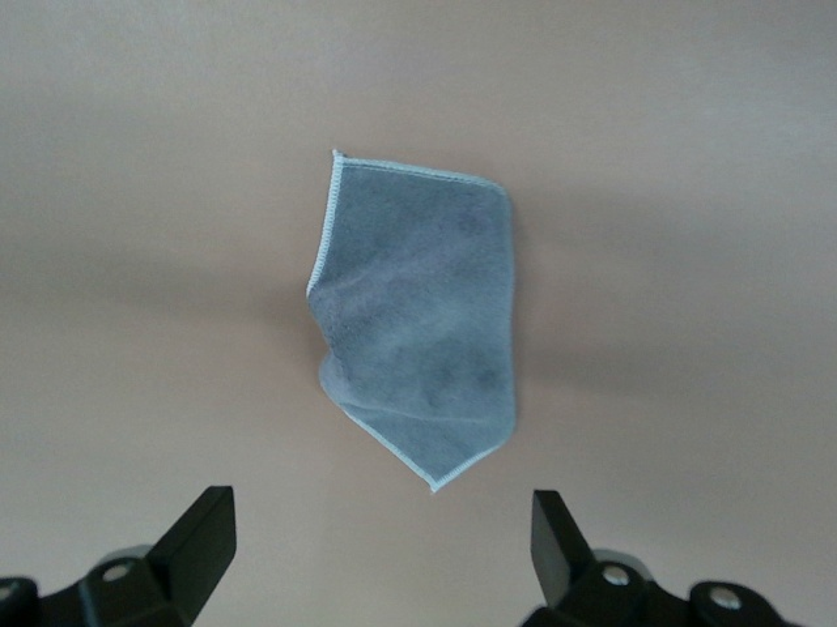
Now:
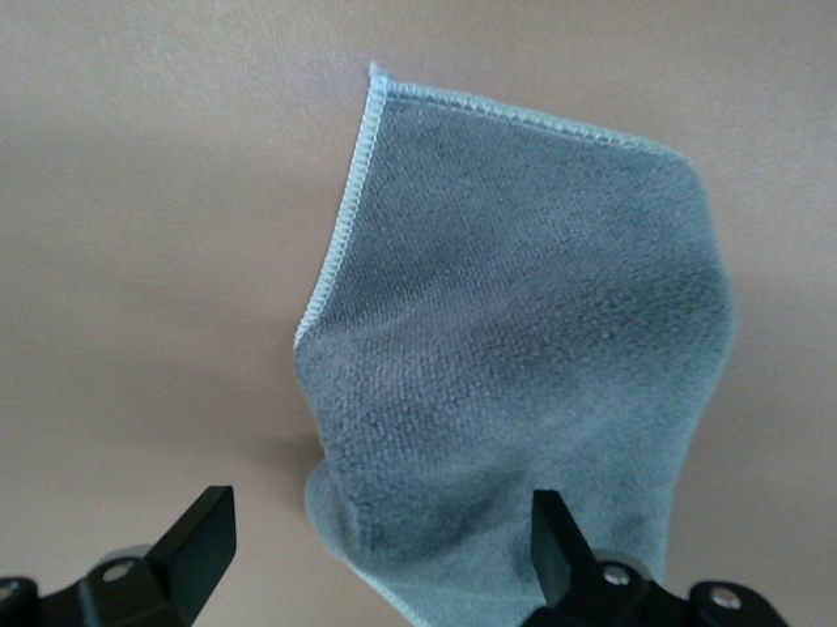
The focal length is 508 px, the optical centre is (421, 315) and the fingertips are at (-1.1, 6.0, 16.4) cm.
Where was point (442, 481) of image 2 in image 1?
[378, 350]
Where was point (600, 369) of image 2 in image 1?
[444, 296]
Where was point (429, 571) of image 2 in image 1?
[379, 396]
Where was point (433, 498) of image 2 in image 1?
[375, 358]
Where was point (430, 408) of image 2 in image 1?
[369, 318]
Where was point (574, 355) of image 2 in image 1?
[432, 291]
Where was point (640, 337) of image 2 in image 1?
[463, 281]
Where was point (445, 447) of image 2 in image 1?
[376, 334]
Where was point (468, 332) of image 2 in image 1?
[387, 283]
